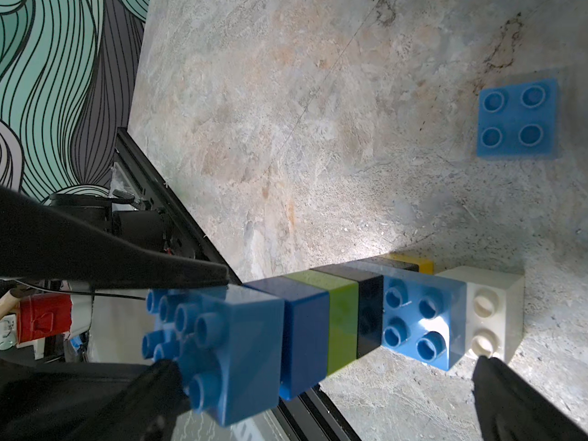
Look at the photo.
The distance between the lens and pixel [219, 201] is 0.345 m.
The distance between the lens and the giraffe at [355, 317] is 0.128 m.
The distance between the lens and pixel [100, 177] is 0.668 m.
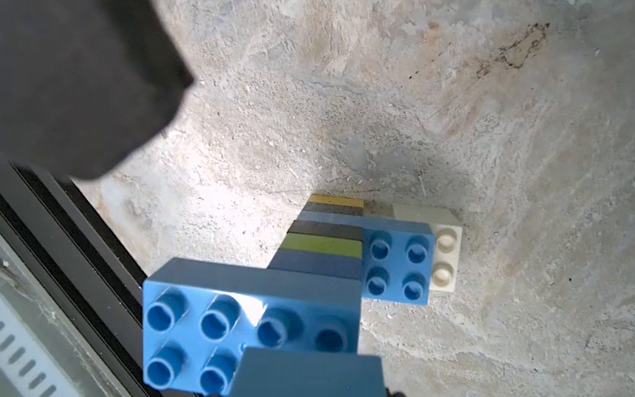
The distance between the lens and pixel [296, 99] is 0.236 m.
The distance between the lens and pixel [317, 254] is 0.156 m.
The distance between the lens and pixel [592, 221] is 0.239 m.
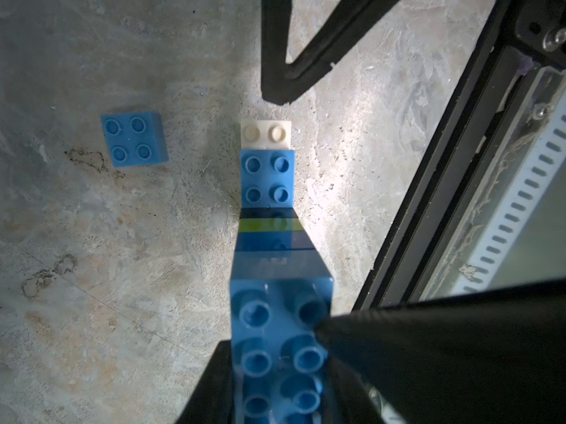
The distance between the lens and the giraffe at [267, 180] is 0.133 m.
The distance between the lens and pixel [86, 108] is 0.164 m.
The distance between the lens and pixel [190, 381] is 0.239 m.
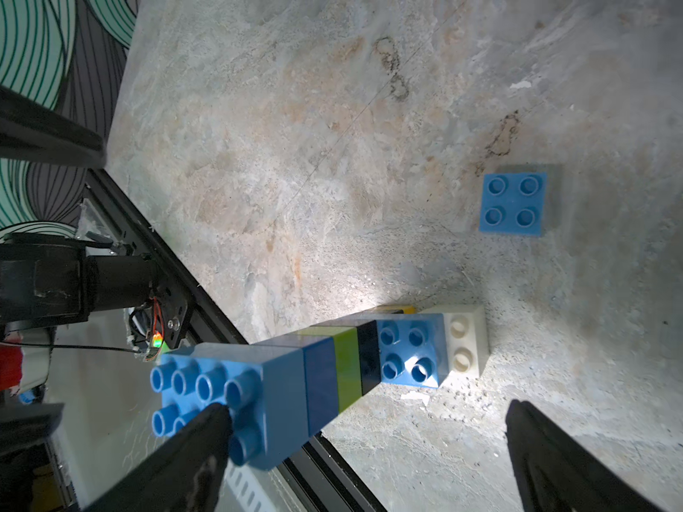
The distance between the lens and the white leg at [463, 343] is 0.154 m.
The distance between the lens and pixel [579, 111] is 0.147 m.
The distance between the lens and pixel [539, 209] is 0.145 m.
